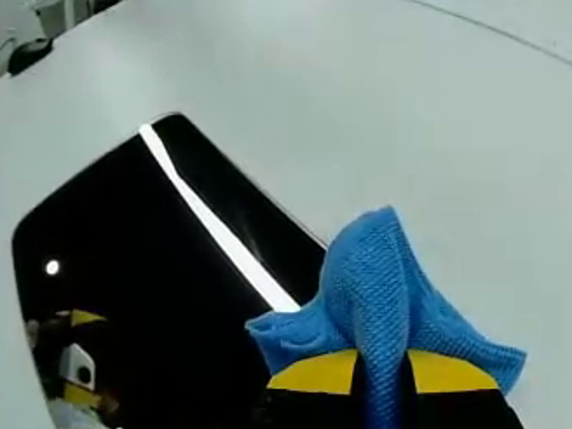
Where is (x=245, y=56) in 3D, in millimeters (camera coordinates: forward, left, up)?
(301, 40, 136)

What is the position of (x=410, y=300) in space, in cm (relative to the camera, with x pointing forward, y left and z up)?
(11.3, -4.0, -2.9)

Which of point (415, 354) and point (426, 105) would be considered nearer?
point (415, 354)

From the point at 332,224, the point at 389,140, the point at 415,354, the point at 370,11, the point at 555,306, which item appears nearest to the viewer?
the point at 415,354

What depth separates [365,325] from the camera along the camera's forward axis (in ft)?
0.358

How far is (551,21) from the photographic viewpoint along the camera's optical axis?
0.286 m

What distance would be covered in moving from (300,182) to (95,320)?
13.1 cm

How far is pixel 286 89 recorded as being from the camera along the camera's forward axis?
25.5cm

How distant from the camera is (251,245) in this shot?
0.171m

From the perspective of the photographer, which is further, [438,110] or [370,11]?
[370,11]

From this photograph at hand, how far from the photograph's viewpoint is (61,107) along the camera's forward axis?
323 mm

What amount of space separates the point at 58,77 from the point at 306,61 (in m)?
0.337

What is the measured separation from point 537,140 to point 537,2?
0.306m

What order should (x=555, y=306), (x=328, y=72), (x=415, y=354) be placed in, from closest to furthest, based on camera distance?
1. (x=415, y=354)
2. (x=555, y=306)
3. (x=328, y=72)

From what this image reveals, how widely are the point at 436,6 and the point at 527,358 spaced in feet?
1.184

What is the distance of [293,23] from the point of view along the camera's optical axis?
333mm

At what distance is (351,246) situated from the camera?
11.9cm

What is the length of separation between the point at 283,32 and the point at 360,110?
0.154 m

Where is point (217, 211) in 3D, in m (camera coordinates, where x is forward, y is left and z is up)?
(0.188, 0.036, 0.001)

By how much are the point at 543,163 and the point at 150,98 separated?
11.56 inches

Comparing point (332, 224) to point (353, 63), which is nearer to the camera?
point (332, 224)

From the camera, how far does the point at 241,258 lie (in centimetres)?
16.8

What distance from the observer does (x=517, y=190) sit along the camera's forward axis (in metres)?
0.165
